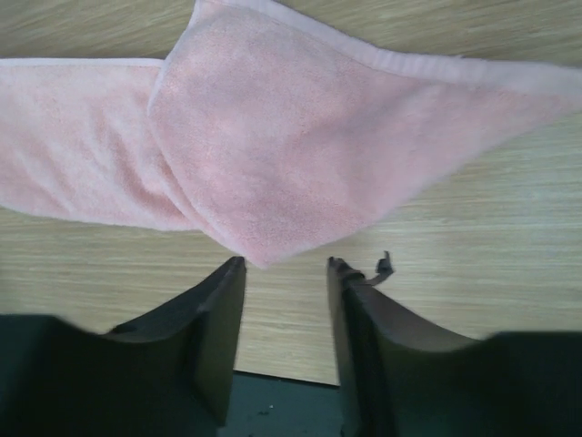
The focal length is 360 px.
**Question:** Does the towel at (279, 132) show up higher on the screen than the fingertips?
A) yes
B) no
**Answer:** A

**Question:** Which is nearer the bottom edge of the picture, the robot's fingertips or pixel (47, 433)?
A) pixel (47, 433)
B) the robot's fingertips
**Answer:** A

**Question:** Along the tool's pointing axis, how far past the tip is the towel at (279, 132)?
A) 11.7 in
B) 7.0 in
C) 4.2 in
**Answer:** B

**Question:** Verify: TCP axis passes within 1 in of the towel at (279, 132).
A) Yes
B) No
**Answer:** B

